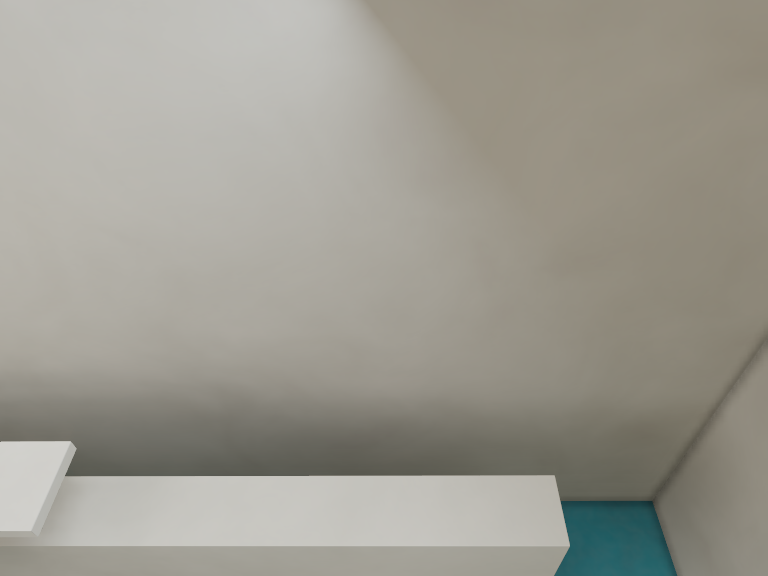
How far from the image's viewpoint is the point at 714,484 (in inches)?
66.17

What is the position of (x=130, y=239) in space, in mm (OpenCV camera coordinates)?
(-548, -105, 1222)

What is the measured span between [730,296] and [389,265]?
808mm

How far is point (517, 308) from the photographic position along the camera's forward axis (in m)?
1.36

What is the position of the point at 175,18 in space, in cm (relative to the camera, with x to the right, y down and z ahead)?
(-33.1, -42.8, 89.7)

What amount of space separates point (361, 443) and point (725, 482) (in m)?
1.07

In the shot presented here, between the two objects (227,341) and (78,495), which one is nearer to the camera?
(78,495)

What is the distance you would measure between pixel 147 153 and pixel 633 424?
1.53 meters

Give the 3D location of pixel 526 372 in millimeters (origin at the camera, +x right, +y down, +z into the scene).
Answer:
(390, 231, 1546)

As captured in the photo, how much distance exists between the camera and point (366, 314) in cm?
138.5

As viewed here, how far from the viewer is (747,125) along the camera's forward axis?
1.02 meters

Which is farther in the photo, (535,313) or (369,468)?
(369,468)

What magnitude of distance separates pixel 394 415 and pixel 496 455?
16.31 inches

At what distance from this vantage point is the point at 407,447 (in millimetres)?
1837

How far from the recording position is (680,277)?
1287 millimetres

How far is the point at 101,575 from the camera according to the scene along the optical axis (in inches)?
49.73

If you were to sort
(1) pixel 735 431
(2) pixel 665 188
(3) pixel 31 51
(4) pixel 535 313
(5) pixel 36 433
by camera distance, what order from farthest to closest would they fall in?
(5) pixel 36 433 > (1) pixel 735 431 > (4) pixel 535 313 > (2) pixel 665 188 > (3) pixel 31 51

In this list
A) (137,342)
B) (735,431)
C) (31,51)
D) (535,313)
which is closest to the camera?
(31,51)

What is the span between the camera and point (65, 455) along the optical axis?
112.2cm

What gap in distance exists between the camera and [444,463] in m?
1.91

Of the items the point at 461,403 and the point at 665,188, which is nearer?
the point at 665,188

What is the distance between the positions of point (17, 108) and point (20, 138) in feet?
0.21

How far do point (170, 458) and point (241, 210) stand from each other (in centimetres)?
112.5
